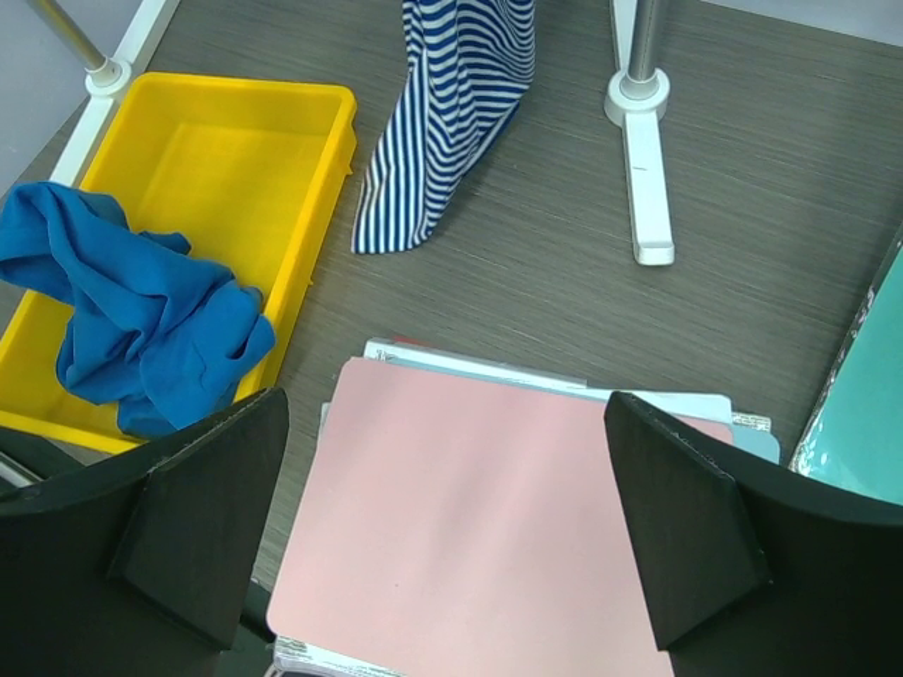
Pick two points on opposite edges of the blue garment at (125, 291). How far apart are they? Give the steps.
Actual size: about 16.1 cm
Edges: (60, 381), (168, 234)
Size in pixels = sqrt((168 - 60)^2 + (381 - 234)^2) = 182 px
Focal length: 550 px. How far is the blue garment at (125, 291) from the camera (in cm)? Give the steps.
Distance from the camera = focal length * actual size / size in pixels = 550 * 16.1 / 182 = 48.7 cm
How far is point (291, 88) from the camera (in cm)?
53.3
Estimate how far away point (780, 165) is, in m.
0.503
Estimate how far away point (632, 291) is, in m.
0.481
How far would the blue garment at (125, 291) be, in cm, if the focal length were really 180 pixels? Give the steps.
Distance from the camera = focal length * actual size / size in pixels = 180 * 16.1 / 182 = 15.9 cm
